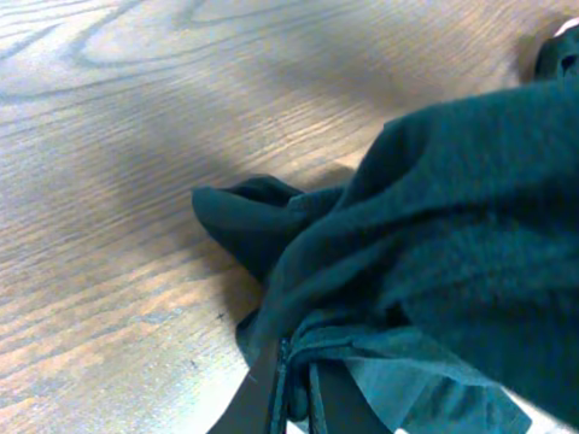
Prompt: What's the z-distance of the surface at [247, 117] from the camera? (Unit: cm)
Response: 36.2

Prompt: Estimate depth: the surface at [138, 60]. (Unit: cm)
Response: 35.9

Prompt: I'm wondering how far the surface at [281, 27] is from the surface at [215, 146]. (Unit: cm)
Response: 16.0

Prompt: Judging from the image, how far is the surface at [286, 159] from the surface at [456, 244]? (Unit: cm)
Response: 28.0

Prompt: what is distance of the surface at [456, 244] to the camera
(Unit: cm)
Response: 8.4

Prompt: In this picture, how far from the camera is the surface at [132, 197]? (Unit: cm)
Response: 31.5

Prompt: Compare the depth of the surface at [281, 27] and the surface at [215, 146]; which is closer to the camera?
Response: surface at [215, 146]

